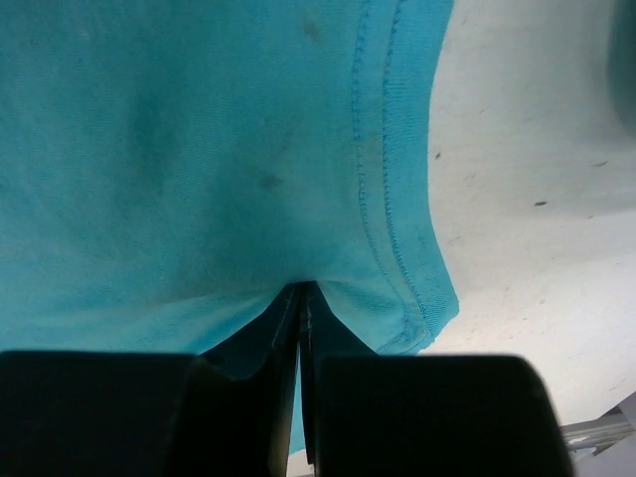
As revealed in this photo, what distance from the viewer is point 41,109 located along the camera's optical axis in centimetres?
8.8

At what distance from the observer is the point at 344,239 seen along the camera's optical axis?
13.3 centimetres

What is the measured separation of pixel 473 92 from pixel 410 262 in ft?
0.209

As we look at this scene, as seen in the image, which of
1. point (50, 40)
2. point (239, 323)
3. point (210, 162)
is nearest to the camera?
point (50, 40)

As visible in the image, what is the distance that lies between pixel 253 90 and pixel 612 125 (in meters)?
0.111

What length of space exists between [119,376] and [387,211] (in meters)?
0.103

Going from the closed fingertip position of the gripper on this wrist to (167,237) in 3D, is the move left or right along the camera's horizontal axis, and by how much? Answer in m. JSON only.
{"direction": "left", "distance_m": 0.040}

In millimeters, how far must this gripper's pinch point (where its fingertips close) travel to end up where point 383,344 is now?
57

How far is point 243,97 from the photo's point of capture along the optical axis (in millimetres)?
94

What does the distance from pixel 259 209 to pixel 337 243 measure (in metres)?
0.030

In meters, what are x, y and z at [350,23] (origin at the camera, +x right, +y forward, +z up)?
(0.007, 0.087, 0.050)

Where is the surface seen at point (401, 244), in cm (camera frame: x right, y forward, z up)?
(3.0, 13.8, 0.0)

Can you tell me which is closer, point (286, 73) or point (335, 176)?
point (286, 73)

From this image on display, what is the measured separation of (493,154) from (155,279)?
11.6cm

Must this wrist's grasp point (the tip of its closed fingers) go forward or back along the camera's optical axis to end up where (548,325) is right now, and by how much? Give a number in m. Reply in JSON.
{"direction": "forward", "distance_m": 0.064}

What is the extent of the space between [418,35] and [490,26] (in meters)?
0.018

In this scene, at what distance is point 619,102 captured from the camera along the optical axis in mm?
115

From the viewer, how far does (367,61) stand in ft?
0.305

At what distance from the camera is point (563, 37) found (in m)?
0.097

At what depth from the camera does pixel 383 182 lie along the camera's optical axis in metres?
0.118

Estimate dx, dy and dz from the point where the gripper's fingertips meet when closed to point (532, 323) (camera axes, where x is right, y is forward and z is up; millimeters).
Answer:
(121, 59, -26)

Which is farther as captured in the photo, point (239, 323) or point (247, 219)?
point (239, 323)

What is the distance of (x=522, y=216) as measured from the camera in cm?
14.4

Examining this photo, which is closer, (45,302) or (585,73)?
(585,73)

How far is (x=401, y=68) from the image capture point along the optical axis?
95mm

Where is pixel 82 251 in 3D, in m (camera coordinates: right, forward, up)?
(-0.071, 0.116, -0.002)

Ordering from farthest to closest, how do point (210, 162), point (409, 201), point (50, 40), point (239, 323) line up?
point (239, 323) → point (409, 201) → point (210, 162) → point (50, 40)
